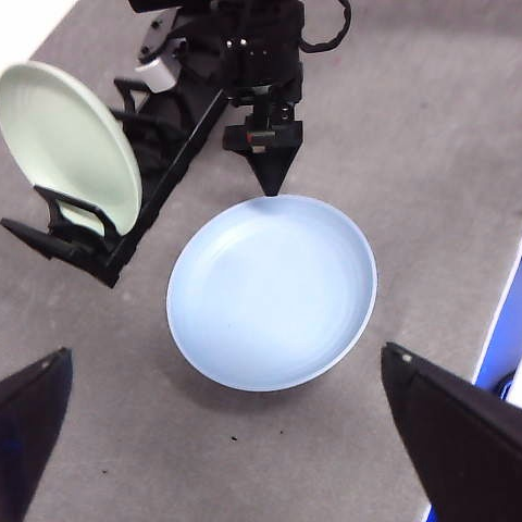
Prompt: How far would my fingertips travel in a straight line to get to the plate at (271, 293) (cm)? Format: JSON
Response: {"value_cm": 34.7}

